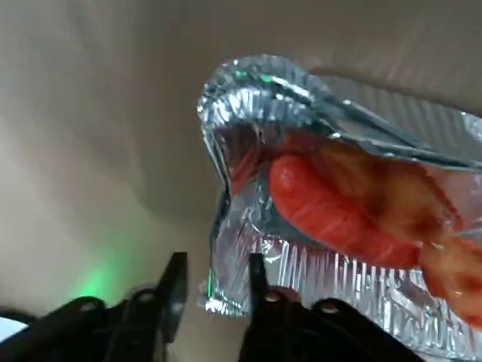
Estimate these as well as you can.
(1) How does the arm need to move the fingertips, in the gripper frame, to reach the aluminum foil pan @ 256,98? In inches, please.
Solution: Right 0.6 inches, then up 3.0 inches, then back 1.8 inches.
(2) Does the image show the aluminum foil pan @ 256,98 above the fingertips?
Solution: Yes.
